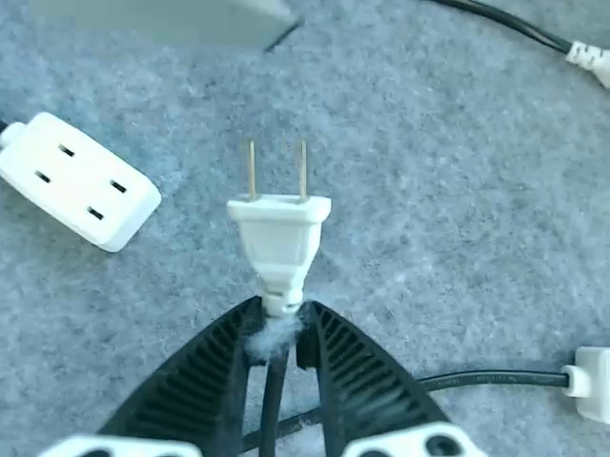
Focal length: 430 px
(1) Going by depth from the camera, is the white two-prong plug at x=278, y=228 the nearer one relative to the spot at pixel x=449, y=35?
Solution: Yep
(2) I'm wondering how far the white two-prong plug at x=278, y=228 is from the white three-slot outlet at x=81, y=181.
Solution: 9 centimetres
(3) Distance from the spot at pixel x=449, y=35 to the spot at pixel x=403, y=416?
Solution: 18 centimetres
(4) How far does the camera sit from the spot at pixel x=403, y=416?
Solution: 9 centimetres
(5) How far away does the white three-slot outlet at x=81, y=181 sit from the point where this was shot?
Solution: 15 centimetres
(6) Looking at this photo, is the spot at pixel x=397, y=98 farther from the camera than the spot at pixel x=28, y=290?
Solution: Yep
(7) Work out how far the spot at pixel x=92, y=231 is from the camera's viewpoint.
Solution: 15 centimetres
